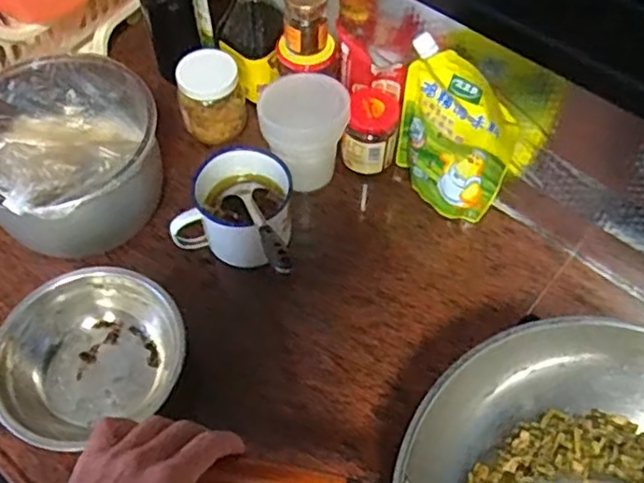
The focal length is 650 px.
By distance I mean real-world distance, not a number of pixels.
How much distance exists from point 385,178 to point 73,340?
1.396 feet

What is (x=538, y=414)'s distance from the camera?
0.601 meters

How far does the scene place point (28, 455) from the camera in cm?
63.7

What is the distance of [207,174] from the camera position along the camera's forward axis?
2.335ft

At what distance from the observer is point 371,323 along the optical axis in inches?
28.10

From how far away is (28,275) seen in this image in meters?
0.747

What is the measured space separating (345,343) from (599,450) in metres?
0.265

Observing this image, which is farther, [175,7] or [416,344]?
[175,7]

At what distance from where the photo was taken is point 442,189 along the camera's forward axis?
774mm

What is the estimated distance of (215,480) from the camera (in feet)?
1.458

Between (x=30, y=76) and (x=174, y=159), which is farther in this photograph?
(x=174, y=159)

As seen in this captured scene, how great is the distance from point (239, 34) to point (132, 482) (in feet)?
1.834

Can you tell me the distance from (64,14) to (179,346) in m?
0.472

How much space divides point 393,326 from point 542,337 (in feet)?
0.619

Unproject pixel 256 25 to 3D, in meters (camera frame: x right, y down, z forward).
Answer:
(-0.079, -0.259, 0.783)

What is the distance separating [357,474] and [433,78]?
0.416 meters

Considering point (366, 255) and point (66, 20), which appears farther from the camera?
point (66, 20)

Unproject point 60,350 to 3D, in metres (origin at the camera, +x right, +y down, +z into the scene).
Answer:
(-0.276, 0.115, 0.688)

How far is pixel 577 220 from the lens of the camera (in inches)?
30.47

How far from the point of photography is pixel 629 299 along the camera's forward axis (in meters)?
0.747

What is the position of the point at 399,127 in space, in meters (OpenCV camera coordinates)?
(0.092, -0.137, 0.783)
